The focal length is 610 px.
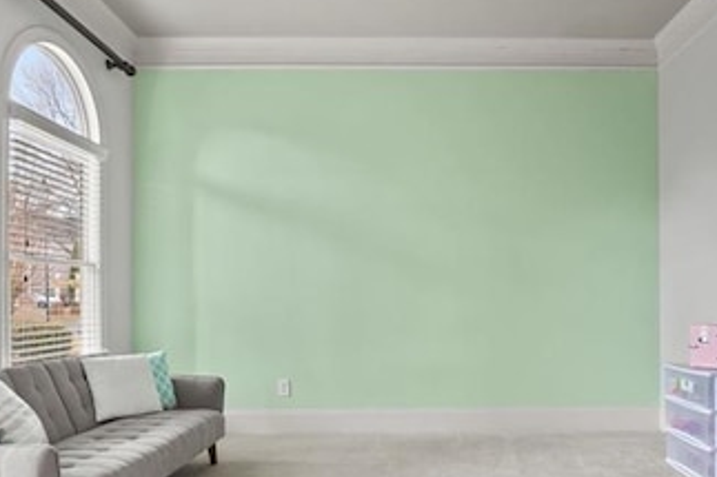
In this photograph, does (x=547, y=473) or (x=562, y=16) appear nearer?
(x=547, y=473)

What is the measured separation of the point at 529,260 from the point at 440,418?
1404 mm

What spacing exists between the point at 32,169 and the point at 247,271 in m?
1.58

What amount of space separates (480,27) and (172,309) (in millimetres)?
3123

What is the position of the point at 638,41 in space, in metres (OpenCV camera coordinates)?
(2.16, -1.50, 4.70)

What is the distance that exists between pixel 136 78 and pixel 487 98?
2.70m

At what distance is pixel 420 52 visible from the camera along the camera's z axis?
479 cm

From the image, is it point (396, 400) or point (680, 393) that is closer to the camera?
point (680, 393)

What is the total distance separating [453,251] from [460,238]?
12 cm

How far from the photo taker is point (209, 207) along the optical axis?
16.0ft

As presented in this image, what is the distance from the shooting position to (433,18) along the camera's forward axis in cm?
444

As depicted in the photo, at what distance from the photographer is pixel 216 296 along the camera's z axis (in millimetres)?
4787

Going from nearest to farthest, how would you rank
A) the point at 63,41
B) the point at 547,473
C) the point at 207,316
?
the point at 547,473 < the point at 63,41 < the point at 207,316

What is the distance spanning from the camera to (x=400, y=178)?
15.7 ft

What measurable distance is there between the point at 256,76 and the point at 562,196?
2.54 metres

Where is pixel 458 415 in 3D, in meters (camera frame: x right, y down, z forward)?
(0.78, 1.38, 4.55)

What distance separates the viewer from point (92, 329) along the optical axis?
4361 mm

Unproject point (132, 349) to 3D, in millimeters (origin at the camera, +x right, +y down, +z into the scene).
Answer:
(-1701, 864, 4739)

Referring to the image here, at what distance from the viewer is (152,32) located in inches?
192

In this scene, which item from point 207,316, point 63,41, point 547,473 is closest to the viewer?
point 547,473

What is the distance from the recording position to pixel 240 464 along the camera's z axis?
12.5ft

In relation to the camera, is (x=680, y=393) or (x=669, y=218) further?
(x=669, y=218)

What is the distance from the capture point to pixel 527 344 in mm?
4609
